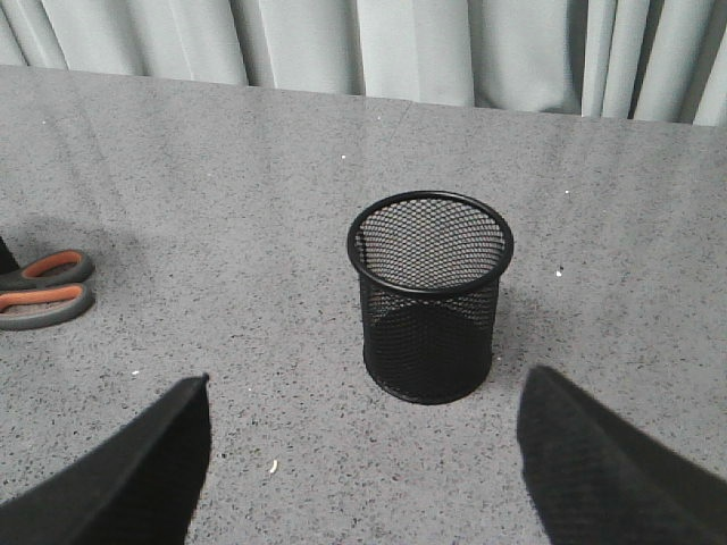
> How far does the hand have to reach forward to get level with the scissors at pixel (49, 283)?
Approx. 29.6 centimetres
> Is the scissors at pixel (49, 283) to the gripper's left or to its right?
Left
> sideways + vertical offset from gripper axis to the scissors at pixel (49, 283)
Left by 23.7 centimetres, down by 9.4 centimetres
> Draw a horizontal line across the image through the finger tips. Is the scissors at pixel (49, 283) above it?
Yes
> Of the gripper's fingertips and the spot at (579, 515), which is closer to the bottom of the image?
The spot at (579, 515)
